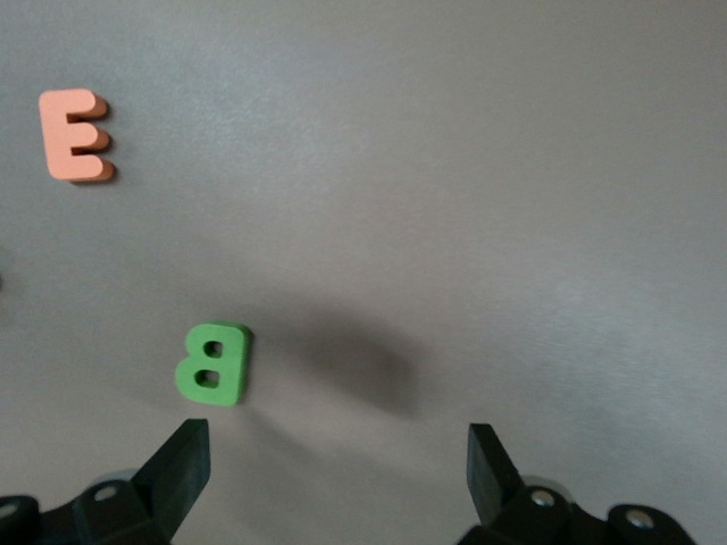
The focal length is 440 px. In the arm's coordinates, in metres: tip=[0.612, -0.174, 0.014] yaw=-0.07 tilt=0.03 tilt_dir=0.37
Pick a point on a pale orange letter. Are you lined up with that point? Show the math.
Pale orange letter: at (66, 136)
Spot straight below the gripper: (341, 426)
Gap right in the picture ~ -0.097 m
Gap up in the picture ~ 0.115 m
Picture right, in the arm's axes = (cos(yaw), sin(yaw)) = (cos(-0.07), sin(-0.07)) = (0.998, -0.070)
Picture up, in the arm's axes = (-sin(yaw), cos(yaw)) = (0.070, 0.998)
Move = gap right * picture right + gap up * picture up = -0.097 * (0.998, -0.070) + 0.115 * (0.070, 0.998) = (-0.089, 0.122) m
New position = tip + move = (0.612, -0.174) + (-0.089, 0.122) = (0.523, -0.052) m
Length of the move = sqrt((-0.089)**2 + 0.122**2) = 0.151 m
Lined up (within 0.02 m)? 0.151 >= 0.02, so no
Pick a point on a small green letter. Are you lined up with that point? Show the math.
Small green letter: at (210, 377)
Spot straight below the gripper: (341, 426)
Gap right in the picture ~ -0.052 m
Gap up in the picture ~ 0.022 m
Picture right, in the arm's axes = (cos(yaw), sin(yaw)) = (cos(-0.07), sin(-0.07)) = (0.998, -0.070)
Picture up, in the arm's axes = (-sin(yaw), cos(yaw)) = (0.070, 0.998)
Move = gap right * picture right + gap up * picture up = -0.052 * (0.998, -0.070) + 0.022 * (0.070, 0.998) = (-0.050, 0.026) m
New position = tip + move = (0.612, -0.174) + (-0.050, 0.026) = (0.562, -0.148) m
Length of the move = sqrt((-0.050)**2 + 0.026**2) = 0.056 m
Lined up (within 0.02 m)? 0.056 >= 0.02, so no
